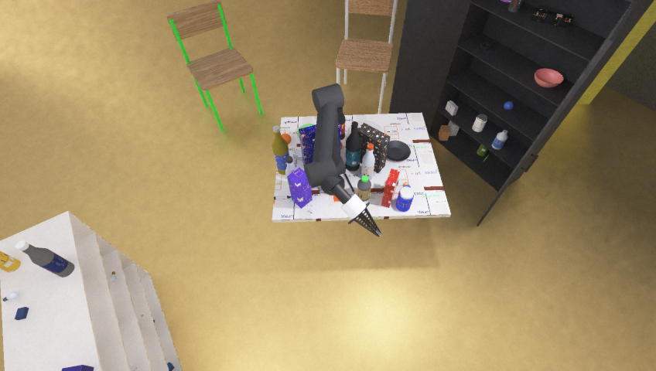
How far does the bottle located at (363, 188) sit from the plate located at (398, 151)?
Approx. 1.3 feet
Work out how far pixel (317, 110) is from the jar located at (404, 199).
Approx. 1.8 feet
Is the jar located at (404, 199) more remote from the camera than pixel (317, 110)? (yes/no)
Yes
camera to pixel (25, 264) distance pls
Approx. 4.3 feet
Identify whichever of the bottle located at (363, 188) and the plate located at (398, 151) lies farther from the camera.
The plate
